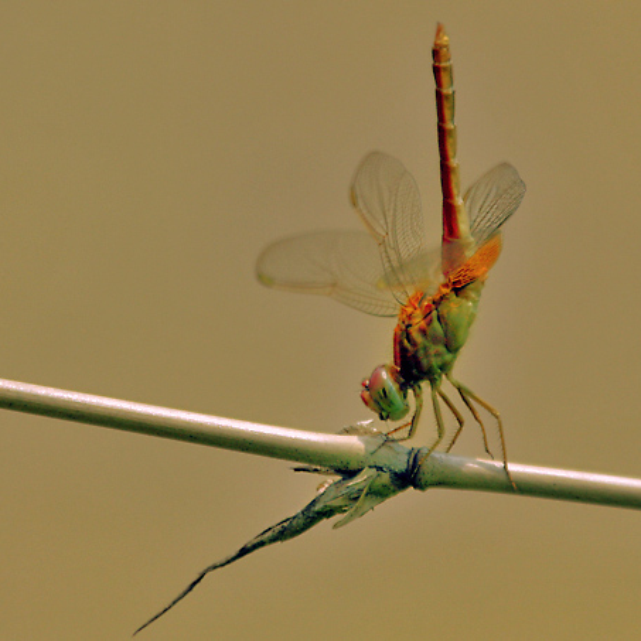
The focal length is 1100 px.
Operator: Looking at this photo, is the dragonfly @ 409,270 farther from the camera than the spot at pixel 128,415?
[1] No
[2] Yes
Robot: [2] Yes
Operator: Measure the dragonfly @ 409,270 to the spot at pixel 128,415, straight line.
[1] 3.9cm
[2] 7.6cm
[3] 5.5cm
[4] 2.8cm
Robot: [1] 3.9cm
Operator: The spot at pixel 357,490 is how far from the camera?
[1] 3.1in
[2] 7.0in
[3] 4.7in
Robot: [1] 3.1in
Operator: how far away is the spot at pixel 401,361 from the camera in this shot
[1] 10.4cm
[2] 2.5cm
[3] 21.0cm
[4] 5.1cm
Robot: [1] 10.4cm
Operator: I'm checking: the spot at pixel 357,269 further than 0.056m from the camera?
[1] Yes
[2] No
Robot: [1] Yes
